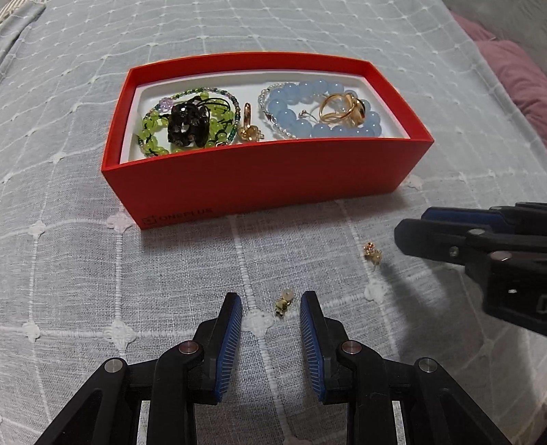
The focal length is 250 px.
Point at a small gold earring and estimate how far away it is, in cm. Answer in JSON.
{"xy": [373, 255], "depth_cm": 14.5}
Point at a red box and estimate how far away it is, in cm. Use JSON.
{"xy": [238, 178], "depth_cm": 11.9}
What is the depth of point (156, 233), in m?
0.136
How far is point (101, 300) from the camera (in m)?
0.111
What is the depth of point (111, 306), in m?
0.110
